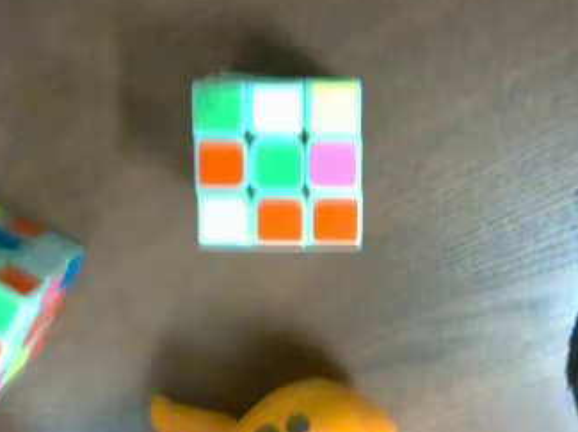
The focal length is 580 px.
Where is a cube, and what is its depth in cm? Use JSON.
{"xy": [278, 146], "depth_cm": 19.4}
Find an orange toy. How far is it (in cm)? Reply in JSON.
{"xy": [313, 420], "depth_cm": 21.1}
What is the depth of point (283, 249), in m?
0.26
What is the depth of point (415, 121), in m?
0.24
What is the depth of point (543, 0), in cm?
23.6
